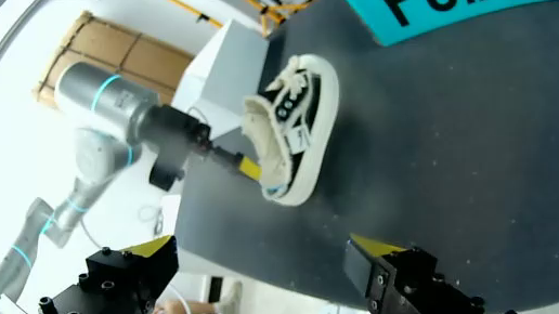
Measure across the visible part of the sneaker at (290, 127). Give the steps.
Physical size ≈ 13.4 cm
Edges: (244, 113), (328, 139)
Size in the image = √((328 - 244)² + (139 - 113)²) = 88 px
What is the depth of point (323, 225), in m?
0.295
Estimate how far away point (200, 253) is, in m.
0.549
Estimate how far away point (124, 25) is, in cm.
139.3
